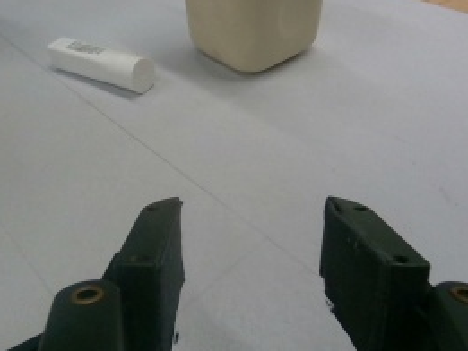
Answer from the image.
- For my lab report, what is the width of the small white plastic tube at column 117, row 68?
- Around 2.3 centimetres
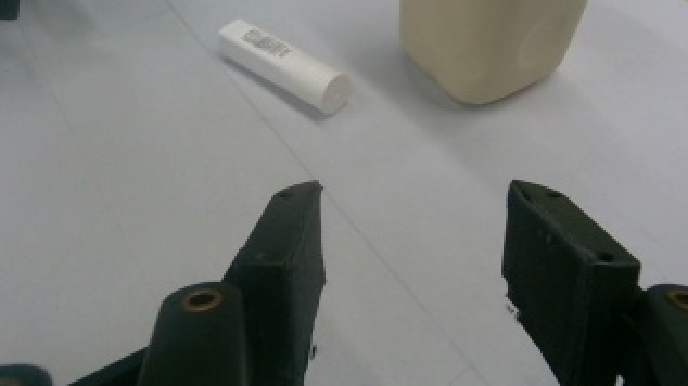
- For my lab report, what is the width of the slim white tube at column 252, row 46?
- Around 2.2 centimetres
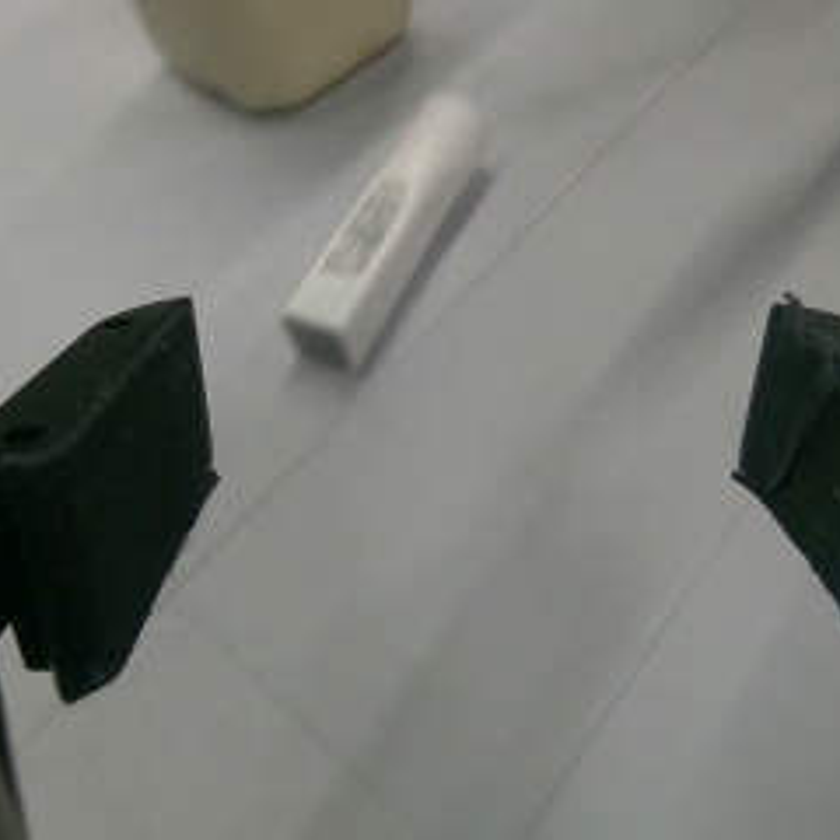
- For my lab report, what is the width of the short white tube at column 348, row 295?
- Around 2.2 centimetres
